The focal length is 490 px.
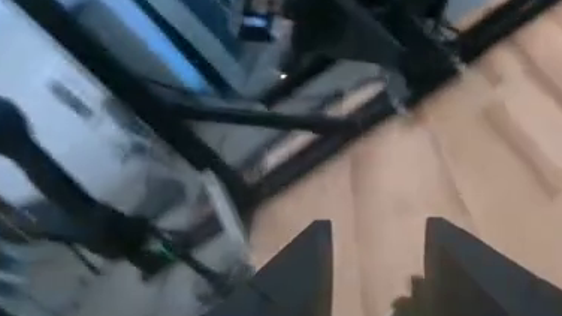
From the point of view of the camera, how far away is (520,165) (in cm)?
47.0

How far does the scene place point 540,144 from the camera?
47.2cm

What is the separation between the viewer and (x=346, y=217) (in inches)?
24.94

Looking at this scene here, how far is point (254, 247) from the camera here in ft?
2.492

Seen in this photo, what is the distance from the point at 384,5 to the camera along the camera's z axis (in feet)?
1.186

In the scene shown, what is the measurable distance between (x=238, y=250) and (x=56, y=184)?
1.101ft

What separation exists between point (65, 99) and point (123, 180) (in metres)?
0.938

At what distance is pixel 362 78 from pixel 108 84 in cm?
45.5

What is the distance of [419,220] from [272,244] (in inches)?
10.38

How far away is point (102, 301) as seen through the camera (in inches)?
144.83

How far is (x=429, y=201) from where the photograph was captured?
536mm

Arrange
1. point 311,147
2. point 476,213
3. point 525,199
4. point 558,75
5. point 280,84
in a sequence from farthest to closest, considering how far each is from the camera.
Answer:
1. point 280,84
2. point 311,147
3. point 558,75
4. point 476,213
5. point 525,199

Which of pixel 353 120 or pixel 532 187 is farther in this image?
pixel 353 120

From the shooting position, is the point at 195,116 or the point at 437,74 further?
the point at 195,116

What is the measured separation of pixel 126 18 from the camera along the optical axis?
5.051 m

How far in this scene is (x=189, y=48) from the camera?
5.319 metres

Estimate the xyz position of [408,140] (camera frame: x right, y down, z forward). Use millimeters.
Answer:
(179, -25, 662)

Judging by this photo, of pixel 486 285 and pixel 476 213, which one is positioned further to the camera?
pixel 476 213

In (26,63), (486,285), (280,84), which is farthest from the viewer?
(26,63)

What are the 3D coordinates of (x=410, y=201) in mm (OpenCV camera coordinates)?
(154, 51, 561)

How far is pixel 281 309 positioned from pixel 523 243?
0.401 m

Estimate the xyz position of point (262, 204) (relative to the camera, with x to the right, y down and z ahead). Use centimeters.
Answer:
(-2.9, 8.0, 85.2)

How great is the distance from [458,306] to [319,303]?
0.027 m
